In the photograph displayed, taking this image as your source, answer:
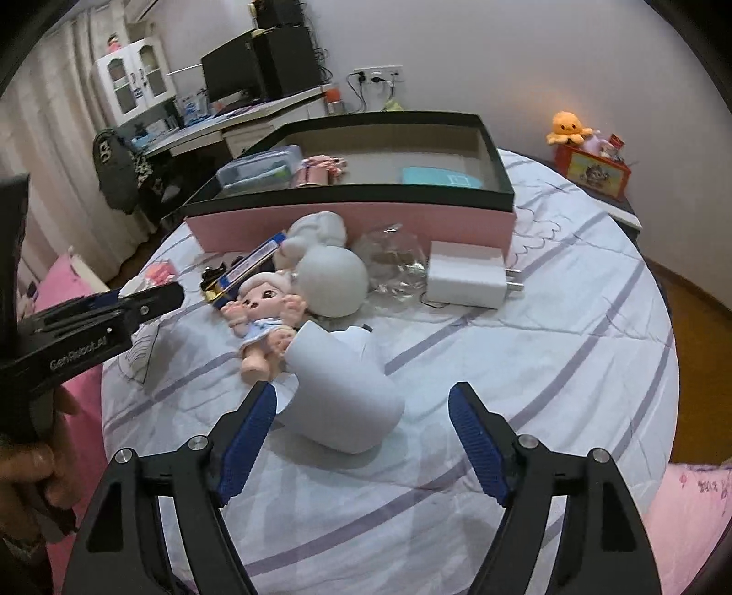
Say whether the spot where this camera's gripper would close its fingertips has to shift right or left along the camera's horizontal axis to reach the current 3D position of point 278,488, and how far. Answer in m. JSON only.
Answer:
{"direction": "left", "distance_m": 0.041}

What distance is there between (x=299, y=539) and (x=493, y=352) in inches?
5.51

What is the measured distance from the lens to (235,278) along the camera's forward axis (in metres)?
0.189

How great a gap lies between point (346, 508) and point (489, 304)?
139 mm

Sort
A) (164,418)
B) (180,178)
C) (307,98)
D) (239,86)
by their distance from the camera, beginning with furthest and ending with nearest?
(180,178), (239,86), (307,98), (164,418)

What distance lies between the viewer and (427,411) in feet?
0.430

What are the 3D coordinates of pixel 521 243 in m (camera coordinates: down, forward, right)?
(-0.056, 0.193, 0.128)

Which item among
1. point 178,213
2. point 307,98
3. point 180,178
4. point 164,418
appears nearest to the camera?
point 164,418

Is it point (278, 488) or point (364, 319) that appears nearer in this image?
point (278, 488)

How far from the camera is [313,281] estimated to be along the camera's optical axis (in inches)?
6.03

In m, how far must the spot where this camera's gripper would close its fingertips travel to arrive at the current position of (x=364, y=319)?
0.055

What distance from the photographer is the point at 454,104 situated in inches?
38.03

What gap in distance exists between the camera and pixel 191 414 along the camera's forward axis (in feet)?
0.476

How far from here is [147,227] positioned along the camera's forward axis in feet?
6.102

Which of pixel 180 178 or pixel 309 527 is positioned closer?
pixel 309 527

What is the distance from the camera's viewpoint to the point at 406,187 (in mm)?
160

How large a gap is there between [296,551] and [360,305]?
0.147m

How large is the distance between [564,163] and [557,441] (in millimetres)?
1184

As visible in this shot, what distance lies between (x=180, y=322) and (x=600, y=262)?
1.146ft

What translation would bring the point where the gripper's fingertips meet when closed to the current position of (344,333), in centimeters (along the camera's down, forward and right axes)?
(-2.8, -0.2, -0.8)

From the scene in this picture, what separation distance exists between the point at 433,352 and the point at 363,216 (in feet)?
0.326

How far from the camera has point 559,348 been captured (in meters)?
0.136

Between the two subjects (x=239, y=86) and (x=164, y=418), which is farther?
(x=239, y=86)

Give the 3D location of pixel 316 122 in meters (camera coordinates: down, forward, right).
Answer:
(-0.274, 0.333, -0.063)

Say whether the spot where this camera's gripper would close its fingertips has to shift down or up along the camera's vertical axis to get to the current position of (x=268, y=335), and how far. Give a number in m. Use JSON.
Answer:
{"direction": "up", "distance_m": 0.026}

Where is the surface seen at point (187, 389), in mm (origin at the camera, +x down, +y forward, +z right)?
(49, 156, -114)

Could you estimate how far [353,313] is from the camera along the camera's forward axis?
6.97 inches
